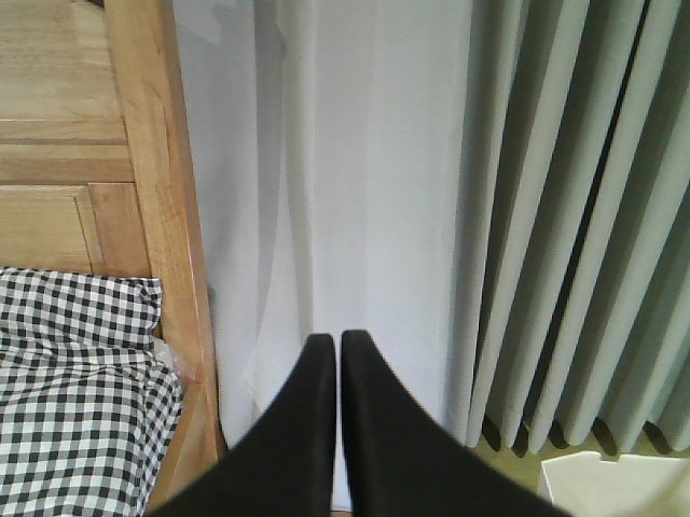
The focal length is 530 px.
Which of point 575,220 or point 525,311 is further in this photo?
point 525,311

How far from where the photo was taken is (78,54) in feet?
2.119

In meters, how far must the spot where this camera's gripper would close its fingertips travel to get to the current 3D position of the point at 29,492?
0.576

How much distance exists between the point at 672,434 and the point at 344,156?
40.37 inches

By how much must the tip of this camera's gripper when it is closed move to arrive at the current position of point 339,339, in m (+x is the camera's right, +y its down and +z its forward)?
(0.007, 0.130, 0.695)

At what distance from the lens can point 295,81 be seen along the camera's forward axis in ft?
2.416

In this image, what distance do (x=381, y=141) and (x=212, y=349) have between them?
0.437m

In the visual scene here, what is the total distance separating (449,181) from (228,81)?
36.3cm

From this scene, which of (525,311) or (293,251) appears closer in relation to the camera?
(293,251)

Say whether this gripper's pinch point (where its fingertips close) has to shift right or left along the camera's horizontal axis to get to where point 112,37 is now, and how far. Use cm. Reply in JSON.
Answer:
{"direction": "left", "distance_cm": 26.1}

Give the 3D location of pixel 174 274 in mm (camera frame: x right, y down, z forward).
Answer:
(-230, 56, 768)

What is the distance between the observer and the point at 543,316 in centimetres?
103.8

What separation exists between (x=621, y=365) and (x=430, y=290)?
596 millimetres

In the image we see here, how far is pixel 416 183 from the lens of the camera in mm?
818

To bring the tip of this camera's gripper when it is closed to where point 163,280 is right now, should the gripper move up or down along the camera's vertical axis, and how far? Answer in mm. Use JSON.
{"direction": "down", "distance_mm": 35}

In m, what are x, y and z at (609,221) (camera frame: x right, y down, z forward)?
(0.477, -0.025, 0.935)

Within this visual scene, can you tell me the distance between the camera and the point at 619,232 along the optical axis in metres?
1.011

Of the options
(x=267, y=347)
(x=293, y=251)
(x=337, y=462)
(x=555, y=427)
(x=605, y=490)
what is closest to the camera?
(x=337, y=462)

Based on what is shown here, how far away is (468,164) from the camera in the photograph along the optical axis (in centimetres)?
89.8

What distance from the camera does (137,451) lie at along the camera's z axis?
60.9cm

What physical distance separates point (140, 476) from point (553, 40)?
80.6cm

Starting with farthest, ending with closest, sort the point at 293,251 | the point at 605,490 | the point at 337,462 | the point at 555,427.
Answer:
the point at 555,427, the point at 293,251, the point at 605,490, the point at 337,462

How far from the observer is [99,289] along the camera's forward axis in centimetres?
75.5

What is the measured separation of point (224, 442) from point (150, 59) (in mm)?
670

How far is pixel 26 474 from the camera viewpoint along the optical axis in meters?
0.561

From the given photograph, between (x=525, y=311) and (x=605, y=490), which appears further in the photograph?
(x=525, y=311)

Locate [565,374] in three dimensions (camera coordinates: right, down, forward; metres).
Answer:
(0.470, 0.283, 1.097)
